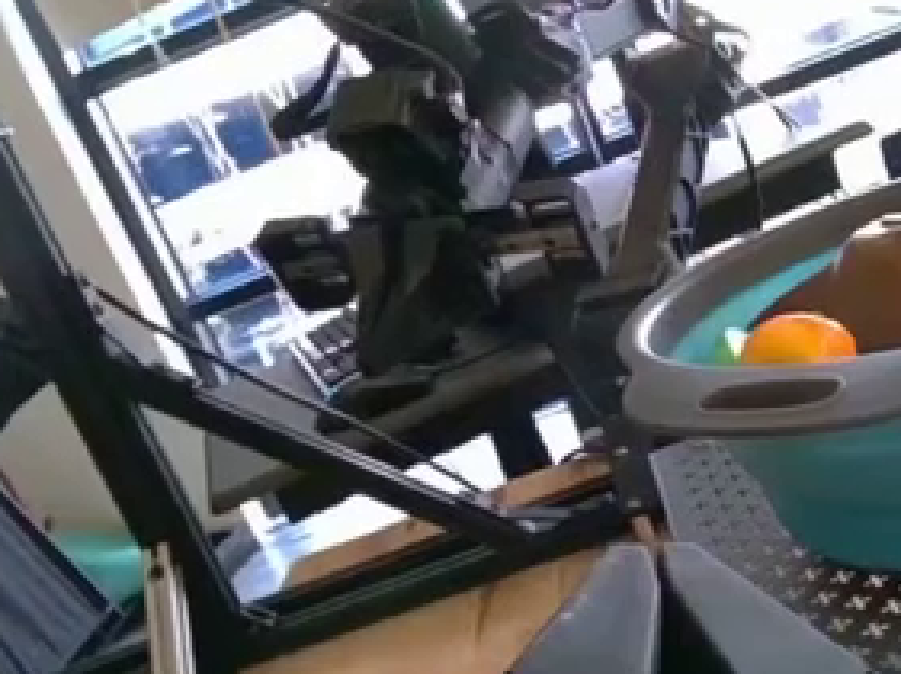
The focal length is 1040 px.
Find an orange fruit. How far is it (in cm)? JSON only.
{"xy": [799, 338], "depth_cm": 24.9}
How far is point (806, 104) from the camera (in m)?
3.462
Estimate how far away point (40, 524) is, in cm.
340.0
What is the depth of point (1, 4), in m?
3.096
